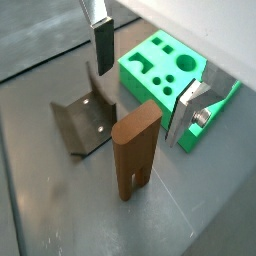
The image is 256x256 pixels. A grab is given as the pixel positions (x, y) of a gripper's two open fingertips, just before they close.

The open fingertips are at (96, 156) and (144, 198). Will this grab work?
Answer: No

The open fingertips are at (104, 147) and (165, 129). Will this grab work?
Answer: Yes

